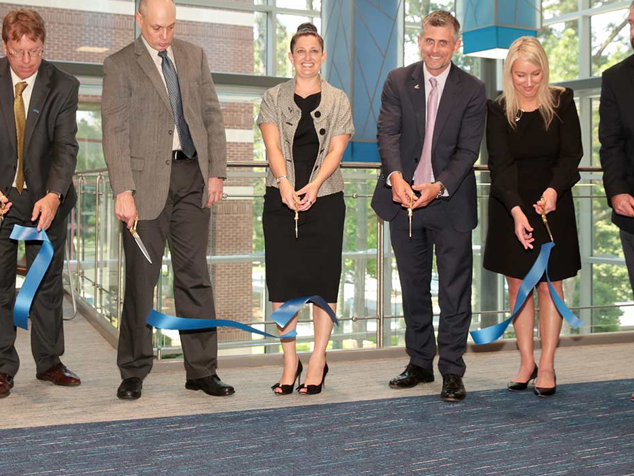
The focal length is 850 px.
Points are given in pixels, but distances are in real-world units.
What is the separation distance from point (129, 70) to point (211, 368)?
1371 millimetres

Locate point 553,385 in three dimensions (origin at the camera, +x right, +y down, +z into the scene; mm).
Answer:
(1063, 665, 3900)

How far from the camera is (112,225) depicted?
5.83 meters

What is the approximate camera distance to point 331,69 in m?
5.45

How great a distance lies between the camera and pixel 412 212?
3.86 meters

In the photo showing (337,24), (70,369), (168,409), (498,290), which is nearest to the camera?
(168,409)

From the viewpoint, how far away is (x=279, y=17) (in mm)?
11430

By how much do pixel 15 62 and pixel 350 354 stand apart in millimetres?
2373

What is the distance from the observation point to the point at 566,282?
433 inches

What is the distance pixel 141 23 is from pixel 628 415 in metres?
2.60

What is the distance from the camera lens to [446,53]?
3.73m

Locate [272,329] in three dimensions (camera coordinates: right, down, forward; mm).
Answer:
(-273, 563, 5190)

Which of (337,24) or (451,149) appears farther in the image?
(337,24)

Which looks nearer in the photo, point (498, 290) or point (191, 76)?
point (191, 76)

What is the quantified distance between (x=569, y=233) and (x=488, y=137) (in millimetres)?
564

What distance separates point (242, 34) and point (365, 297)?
632 cm

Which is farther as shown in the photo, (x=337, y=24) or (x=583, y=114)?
(x=583, y=114)

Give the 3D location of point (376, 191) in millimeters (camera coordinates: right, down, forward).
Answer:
(279, -217, 3970)

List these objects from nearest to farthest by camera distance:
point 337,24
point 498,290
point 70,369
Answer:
point 70,369, point 337,24, point 498,290

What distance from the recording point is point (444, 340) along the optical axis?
3.85 m

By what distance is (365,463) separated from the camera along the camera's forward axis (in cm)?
279

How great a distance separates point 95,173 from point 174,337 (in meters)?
2.52

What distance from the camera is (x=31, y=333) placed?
13.0ft
